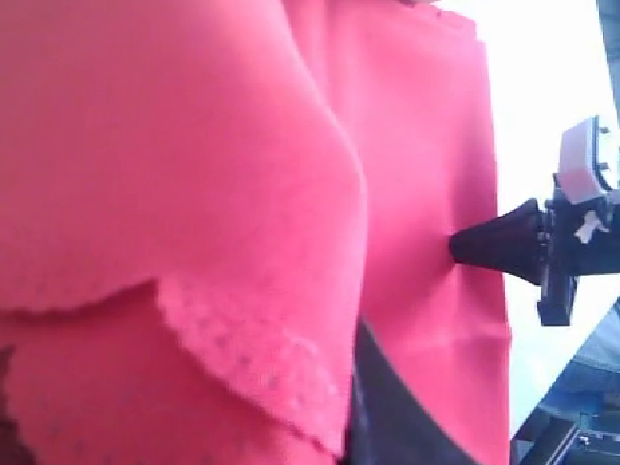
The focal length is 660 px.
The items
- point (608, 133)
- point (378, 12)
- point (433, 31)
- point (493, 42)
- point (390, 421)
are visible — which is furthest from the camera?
point (493, 42)

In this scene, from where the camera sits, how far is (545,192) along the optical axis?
0.684m

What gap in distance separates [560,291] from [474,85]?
206 millimetres

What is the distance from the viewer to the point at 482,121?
563mm

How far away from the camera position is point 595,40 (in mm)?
832

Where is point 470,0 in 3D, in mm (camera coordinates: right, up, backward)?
(148, 213, -594)

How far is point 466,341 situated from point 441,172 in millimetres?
133

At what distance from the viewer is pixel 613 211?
42.3cm

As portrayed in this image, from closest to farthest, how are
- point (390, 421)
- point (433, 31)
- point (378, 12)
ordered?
point (390, 421) < point (378, 12) < point (433, 31)

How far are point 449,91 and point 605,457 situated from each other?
0.352 metres

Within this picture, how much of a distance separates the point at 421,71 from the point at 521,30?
23.0 cm

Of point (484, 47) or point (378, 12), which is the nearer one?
point (378, 12)

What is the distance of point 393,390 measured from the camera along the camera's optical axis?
3.55 inches

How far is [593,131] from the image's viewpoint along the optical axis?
16.05 inches

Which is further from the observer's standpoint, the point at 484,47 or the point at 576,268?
the point at 484,47

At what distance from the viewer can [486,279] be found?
21.16 inches

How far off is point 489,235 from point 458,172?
72 mm

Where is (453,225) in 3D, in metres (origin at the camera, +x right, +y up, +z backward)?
(0.113, 0.005, -0.521)

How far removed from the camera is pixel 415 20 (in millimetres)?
504

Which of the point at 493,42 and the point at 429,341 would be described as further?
the point at 493,42

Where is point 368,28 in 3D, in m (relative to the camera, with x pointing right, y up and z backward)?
(0.042, 0.146, -0.463)

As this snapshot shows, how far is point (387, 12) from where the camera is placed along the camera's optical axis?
0.480m

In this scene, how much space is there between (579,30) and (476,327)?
462 millimetres
